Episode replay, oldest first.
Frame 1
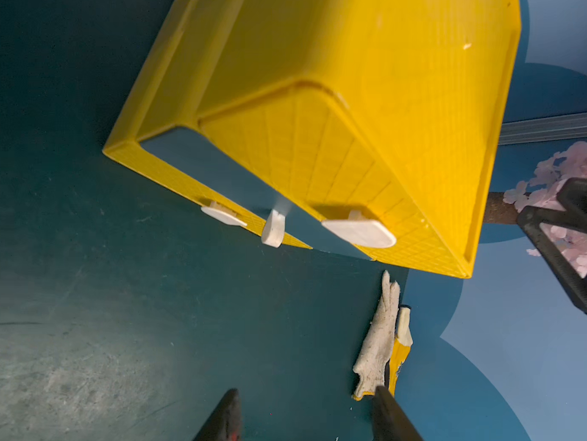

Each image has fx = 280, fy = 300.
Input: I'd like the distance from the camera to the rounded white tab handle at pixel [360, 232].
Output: roughly 5.6 inches
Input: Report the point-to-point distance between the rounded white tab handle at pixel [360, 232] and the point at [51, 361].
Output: roughly 9.6 inches
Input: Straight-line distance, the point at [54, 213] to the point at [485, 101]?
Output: roughly 12.0 inches
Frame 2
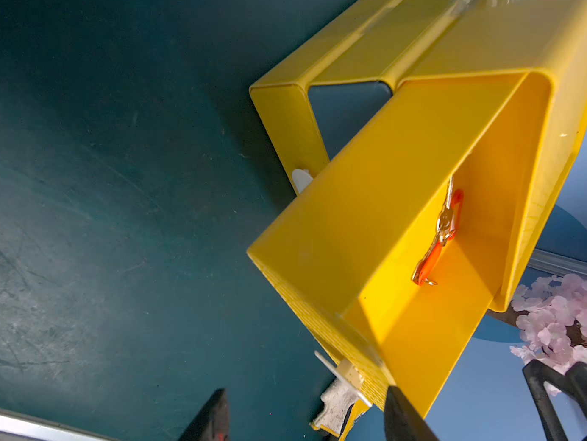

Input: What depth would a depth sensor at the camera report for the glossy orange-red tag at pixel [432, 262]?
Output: roughly 10.5 inches
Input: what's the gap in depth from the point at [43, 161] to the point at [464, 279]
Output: roughly 2.9 inches
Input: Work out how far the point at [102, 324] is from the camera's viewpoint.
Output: roughly 9.4 inches
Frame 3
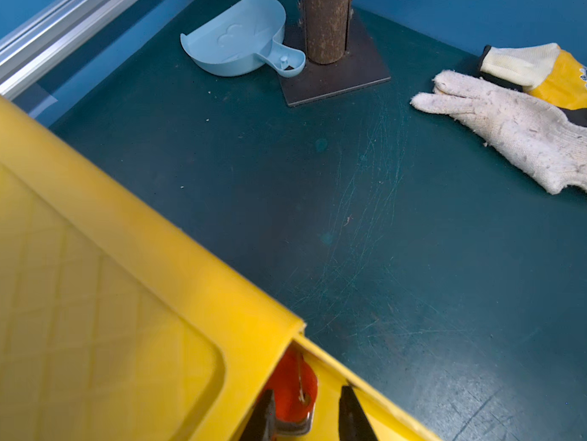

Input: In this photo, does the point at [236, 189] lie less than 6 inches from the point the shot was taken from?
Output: no
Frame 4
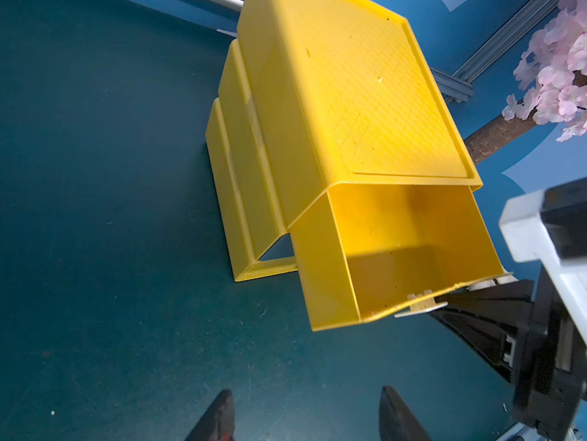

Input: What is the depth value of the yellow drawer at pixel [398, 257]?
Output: roughly 11.2 inches
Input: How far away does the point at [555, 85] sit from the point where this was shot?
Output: roughly 15.5 inches
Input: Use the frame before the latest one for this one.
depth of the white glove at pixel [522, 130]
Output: roughly 12.0 inches
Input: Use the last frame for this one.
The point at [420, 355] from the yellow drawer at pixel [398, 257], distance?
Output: roughly 9.4 inches
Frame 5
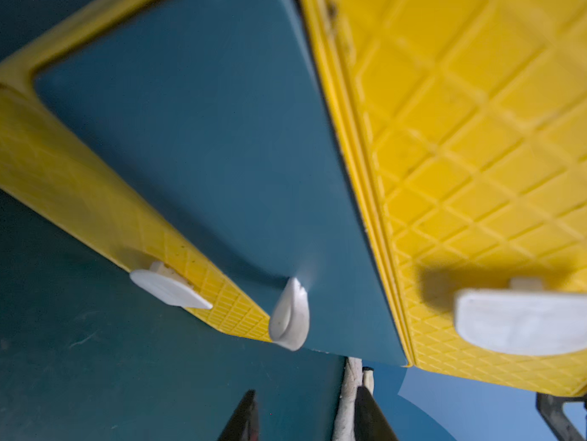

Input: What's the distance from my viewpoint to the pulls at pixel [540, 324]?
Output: roughly 2.8 inches
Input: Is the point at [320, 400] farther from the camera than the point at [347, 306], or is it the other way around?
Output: the point at [320, 400]
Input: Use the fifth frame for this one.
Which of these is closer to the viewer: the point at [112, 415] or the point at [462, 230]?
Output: the point at [462, 230]
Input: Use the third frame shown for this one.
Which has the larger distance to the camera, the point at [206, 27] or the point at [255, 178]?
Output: the point at [206, 27]
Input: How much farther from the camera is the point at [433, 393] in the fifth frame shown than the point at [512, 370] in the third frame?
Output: 12.9 inches
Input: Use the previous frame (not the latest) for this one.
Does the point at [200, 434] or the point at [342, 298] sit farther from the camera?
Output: the point at [342, 298]
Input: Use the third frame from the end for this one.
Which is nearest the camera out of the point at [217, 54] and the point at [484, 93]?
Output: the point at [484, 93]
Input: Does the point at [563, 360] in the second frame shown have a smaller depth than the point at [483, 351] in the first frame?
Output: yes
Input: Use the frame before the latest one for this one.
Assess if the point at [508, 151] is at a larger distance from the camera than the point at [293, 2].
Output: yes
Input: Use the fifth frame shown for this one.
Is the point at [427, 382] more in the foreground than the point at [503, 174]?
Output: no
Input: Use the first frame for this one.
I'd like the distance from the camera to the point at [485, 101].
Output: roughly 7.0 inches
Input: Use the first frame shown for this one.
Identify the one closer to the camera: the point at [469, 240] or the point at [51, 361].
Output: the point at [469, 240]
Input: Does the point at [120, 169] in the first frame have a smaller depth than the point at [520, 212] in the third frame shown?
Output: yes
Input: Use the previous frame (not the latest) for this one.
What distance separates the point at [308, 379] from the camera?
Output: roughly 13.5 inches
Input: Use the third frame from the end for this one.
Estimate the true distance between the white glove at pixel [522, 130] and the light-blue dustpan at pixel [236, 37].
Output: roughly 14.6 inches
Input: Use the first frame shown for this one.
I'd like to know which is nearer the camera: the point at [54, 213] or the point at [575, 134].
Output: the point at [54, 213]
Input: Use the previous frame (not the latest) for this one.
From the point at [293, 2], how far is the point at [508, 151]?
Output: roughly 25.4 inches
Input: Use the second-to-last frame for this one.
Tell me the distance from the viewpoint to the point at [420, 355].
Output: roughly 17.0 inches
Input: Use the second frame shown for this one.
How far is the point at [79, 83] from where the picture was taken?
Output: roughly 7.5 inches
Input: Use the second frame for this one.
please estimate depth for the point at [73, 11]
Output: roughly 7.1 inches
